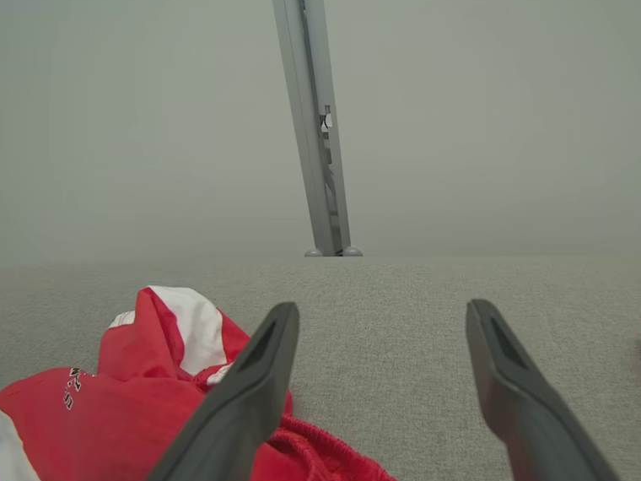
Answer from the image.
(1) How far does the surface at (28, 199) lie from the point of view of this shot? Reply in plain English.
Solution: In this image, the depth of the surface at (28, 199) is roughly 0.977 m.
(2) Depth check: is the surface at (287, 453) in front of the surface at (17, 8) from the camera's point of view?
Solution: Yes.
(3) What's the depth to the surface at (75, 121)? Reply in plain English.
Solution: From the viewpoint of this photo, the surface at (75, 121) is 0.856 m away.
